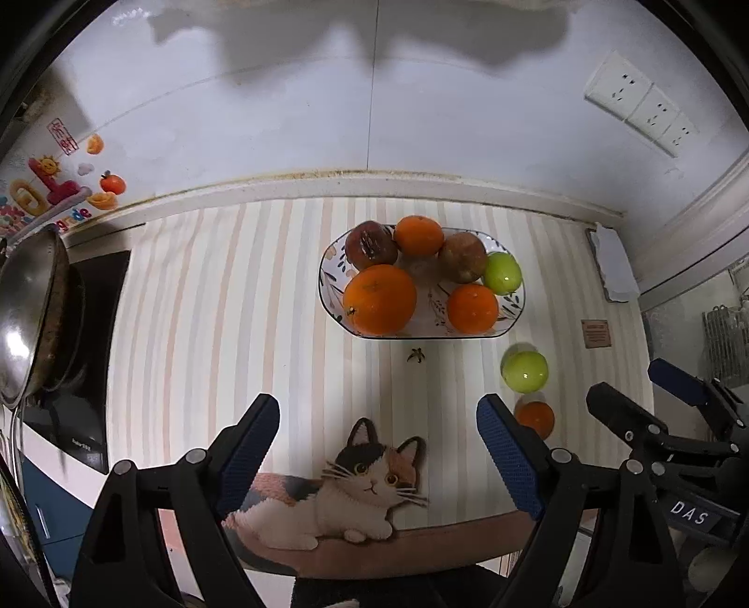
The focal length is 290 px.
To be horizontally centred in the wrist-camera photo, does the green apple at (503, 277) need to move right or left? Answer: left
Is the small orange at (417, 235) wider than 8.5 centimeters across? Return a boolean. Answer: False
where is the small orange at (417, 235) relative to the patterned plate at (430, 323) in camera left/right, up/down, forward/back terms? Use centimeters. Round it. Count right and up and forward as positive. Answer: -2, 10, -3
